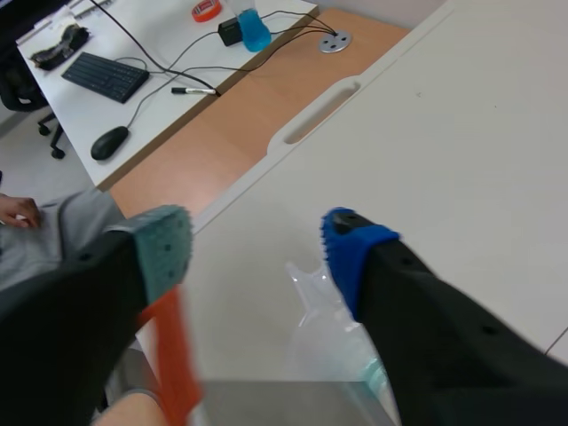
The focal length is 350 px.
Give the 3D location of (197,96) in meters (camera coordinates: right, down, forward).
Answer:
(-0.220, -0.278, 0.836)

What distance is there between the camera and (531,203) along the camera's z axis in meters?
0.249

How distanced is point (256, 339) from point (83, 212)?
0.986 metres

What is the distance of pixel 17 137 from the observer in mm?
2690

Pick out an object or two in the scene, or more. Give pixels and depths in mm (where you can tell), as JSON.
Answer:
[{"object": "orange handle", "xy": [173, 356]}, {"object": "keyboard", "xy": [107, 79], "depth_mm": 1009}]

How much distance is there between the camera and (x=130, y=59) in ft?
3.457

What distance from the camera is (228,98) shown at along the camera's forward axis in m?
0.806

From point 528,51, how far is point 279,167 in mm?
256

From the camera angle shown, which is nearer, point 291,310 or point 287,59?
point 291,310

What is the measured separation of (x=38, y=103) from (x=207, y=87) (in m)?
1.914

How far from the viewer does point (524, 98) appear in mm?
295

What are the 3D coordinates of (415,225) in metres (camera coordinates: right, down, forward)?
(0.098, 0.011, 0.267)

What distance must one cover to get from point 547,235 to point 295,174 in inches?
7.97

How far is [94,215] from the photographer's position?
1.049 metres

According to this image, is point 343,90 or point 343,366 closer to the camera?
point 343,366

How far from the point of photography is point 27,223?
967 millimetres

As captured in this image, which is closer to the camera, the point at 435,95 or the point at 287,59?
the point at 435,95

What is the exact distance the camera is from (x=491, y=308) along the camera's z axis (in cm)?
22.3
